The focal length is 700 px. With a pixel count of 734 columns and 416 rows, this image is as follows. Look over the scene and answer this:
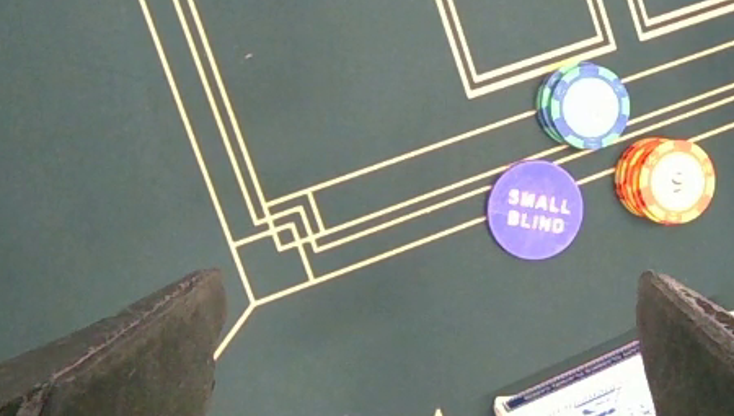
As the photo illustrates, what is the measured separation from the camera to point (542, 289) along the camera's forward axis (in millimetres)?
333

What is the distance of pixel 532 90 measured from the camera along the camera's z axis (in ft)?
1.065

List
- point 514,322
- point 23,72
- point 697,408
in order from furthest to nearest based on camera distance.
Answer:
point 514,322 → point 23,72 → point 697,408

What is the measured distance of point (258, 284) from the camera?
0.323 meters

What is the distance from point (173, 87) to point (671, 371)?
0.824 ft

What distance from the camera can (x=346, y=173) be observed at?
322 millimetres

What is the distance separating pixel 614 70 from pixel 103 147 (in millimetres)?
234

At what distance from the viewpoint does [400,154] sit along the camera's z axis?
0.323 meters

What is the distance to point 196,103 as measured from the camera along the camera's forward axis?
314 mm

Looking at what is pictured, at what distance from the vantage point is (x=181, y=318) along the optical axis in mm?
131

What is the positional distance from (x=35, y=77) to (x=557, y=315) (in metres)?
0.254

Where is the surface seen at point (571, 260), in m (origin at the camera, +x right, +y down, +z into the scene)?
(0.100, 0.025, 0.333)

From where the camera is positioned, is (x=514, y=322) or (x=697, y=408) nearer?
(x=697, y=408)

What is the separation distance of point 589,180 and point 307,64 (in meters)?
0.144

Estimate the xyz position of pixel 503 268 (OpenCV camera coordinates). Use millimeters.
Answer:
(65, 29, 331)

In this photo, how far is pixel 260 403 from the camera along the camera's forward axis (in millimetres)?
328

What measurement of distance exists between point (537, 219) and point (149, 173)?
175 mm

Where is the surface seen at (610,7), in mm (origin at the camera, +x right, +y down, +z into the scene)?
(119, -98, 324)

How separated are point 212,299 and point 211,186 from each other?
177 millimetres

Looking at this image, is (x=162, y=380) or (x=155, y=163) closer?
(x=162, y=380)

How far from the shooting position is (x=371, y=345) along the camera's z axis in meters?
0.329

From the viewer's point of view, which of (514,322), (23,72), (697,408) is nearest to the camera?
(697,408)
